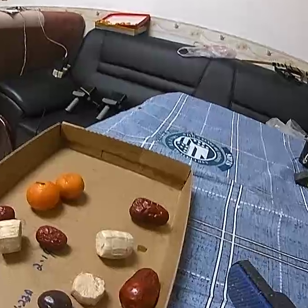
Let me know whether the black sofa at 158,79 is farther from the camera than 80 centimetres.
Yep.

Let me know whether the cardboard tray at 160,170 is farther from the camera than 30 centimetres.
Yep.

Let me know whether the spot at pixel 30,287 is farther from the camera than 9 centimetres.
Yep.

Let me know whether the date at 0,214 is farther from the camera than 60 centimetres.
Nope.

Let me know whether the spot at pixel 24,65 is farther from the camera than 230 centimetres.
Nope.

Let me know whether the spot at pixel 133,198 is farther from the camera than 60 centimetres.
Nope.

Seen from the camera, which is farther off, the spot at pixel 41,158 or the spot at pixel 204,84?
spot at pixel 204,84

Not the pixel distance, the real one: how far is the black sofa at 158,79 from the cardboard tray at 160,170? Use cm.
122.1

